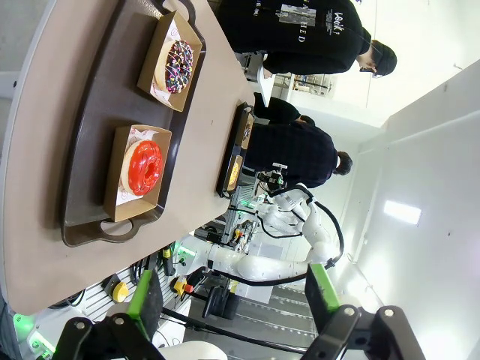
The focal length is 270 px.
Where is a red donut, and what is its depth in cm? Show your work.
Position in the image: (142, 165)
Endpoints: (133, 193), (151, 140)
Apparent size = √((151 − 133)² + (193 − 140)²) = 56 px
True size ≈ 8.9 cm
Depth = focal length × true size / apparent size = 270 × 8.9 / 56 = 42.9 cm
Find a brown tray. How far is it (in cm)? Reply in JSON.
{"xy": [114, 103], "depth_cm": 34.3}
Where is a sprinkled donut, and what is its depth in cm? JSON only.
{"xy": [174, 69], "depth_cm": 40.4}
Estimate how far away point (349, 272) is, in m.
4.11
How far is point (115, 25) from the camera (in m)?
0.29
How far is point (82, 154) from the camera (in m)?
0.31
